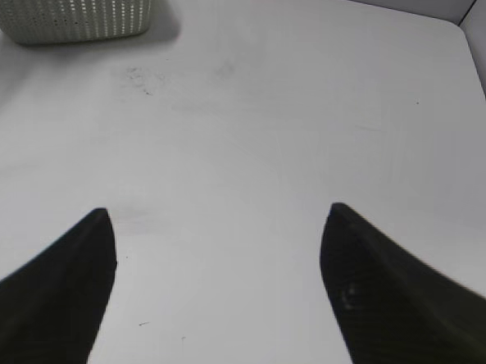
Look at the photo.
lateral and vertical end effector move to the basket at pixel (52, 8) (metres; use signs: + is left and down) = 0.176, -0.036
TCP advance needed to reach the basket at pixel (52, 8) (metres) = 0.369
